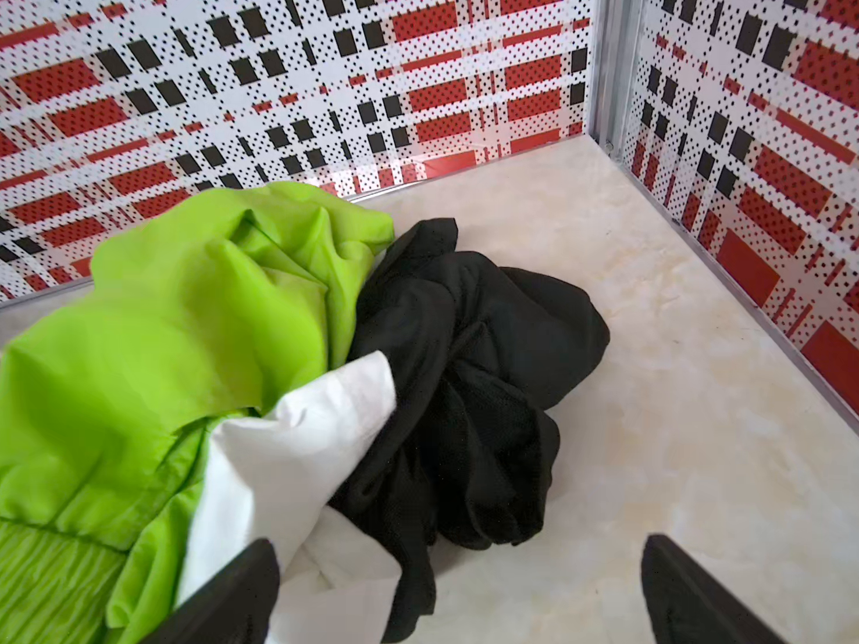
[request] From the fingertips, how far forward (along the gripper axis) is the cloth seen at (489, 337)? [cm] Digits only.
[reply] 16.8
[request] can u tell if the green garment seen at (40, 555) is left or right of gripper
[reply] left
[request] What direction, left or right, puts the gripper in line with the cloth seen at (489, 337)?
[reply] right
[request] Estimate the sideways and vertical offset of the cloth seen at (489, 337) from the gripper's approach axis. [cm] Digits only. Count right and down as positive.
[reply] (2.0, 2.6)
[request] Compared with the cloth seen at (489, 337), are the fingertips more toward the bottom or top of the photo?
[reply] bottom
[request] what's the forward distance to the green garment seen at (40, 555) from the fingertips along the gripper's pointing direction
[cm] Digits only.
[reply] 3.9
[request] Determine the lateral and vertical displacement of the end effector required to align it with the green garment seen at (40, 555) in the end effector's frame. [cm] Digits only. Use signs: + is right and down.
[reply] (-16.1, 4.9)
